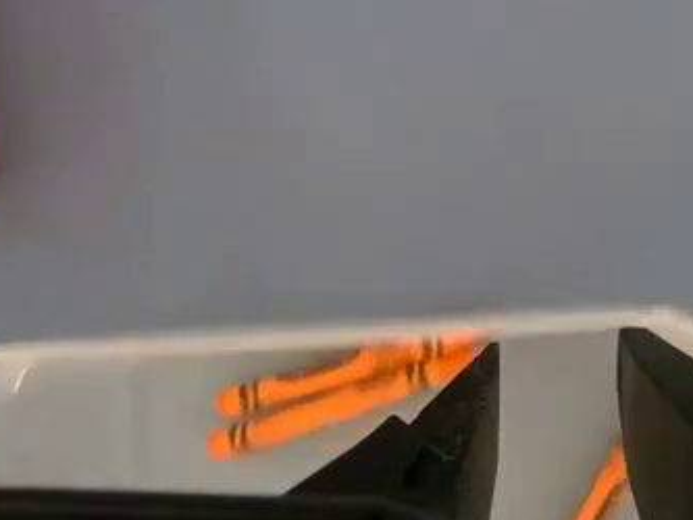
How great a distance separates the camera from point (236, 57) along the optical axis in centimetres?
22.5

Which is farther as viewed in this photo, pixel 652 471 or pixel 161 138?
pixel 161 138

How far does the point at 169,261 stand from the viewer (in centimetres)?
23.7

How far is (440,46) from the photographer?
206 millimetres

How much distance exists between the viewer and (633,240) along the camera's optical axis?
0.634ft

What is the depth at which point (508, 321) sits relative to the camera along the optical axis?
20.5 cm

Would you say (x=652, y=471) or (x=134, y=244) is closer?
(x=652, y=471)

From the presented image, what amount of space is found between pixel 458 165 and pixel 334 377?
77mm

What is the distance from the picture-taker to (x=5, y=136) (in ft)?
0.820

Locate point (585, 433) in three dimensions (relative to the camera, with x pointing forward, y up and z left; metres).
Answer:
(0.201, -0.054, -0.074)

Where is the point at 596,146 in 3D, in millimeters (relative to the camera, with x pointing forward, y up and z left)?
(194, 35, -76)

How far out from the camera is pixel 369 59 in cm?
21.3

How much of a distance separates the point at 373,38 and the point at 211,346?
0.113 m

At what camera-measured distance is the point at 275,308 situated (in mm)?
227

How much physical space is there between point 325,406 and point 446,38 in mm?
120

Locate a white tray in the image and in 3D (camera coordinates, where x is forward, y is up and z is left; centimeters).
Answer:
(80,392), at (22.2, -4.0, 7.8)

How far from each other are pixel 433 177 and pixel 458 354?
56mm

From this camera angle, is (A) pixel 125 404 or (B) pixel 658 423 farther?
(A) pixel 125 404
